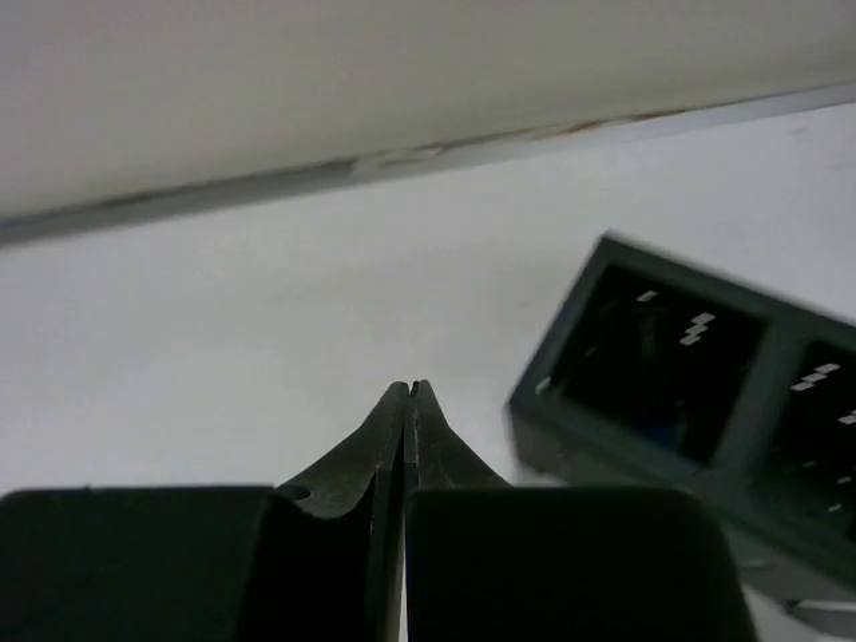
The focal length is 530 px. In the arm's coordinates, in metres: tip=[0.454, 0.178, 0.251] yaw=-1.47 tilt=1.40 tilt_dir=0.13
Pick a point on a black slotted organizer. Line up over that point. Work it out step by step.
Black slotted organizer: pixel (670, 373)
Going straight down, the gripper lands at: (494, 521)
Error right in the image ≈ 0.107 m
Error up in the image ≈ 0.058 m
Image right, in the arm's axes = (cos(yaw), sin(yaw)) = (cos(-1.47), sin(-1.47)) = (0.101, -0.995)
Image up, in the arm's axes = (-sin(yaw), cos(yaw)) = (0.995, 0.101)
Move = error right · image right + error up · image up = 0.107 · (0.101, -0.995) + 0.058 · (0.995, 0.101) = (0.069, -0.101) m
New position = tip + move = (0.454, 0.178) + (0.069, -0.101) = (0.523, 0.077) m
Length of the move = √(0.069² + (-0.101)²) = 0.122 m
Already lined up (within 0.02 m)? 0.122 ≥ 0.02, so no
